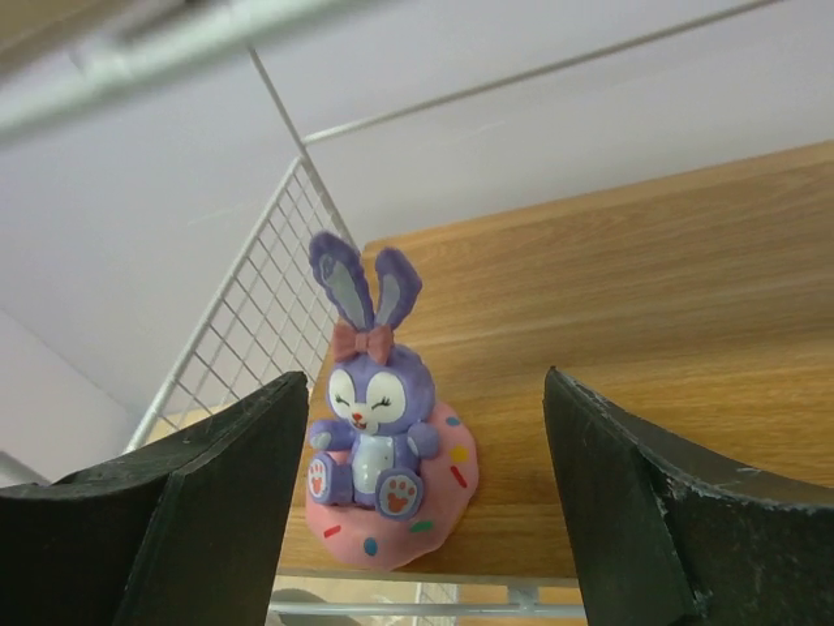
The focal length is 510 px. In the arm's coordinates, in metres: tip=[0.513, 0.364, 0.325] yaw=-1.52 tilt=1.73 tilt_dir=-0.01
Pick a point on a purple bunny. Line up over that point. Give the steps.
Purple bunny: at (381, 385)
Where the gripper would land: (454, 438)
Offset right in the picture ≈ -0.015 m
Offset up in the picture ≈ 0.006 m
Picture right, in the arm's axes = (cos(yaw), sin(yaw)) = (cos(-1.52), sin(-1.52)) = (0.051, -0.999)
Picture up, in the arm's axes = (-sin(yaw), cos(yaw)) = (0.999, 0.051)
Move = offset right × picture right + offset up × picture up = -0.015 × (0.051, -0.999) + 0.006 × (0.999, 0.051) = (0.005, 0.015) m
New position = tip + move = (0.513, 0.364) + (0.005, 0.015) = (0.518, 0.379) m
Length of the move = √(0.005² + 0.015²) = 0.016 m
Lined up before moving (within 0.02 m)? 0.016 < 0.02, so yes
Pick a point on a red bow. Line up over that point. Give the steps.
Red bow: at (352, 342)
Where the gripper would land: (454, 438)
Offset right in the picture ≈ -0.021 m
Offset up in the picture ≈ 0.017 m
Picture right, in the arm's axes = (cos(yaw), sin(yaw)) = (cos(-1.52), sin(-1.52)) = (0.051, -0.999)
Picture up, in the arm's axes = (-sin(yaw), cos(yaw)) = (0.999, 0.051)
Move = offset right × picture right + offset up × picture up = -0.021 × (0.051, -0.999) + 0.017 × (0.999, 0.051) = (0.016, 0.022) m
New position = tip + move = (0.513, 0.364) + (0.016, 0.022) = (0.529, 0.386) m
Length of the move = √(0.016² + 0.022²) = 0.027 m
Lined up before moving (within 0.02 m)? 0.027 ≥ 0.02, so no
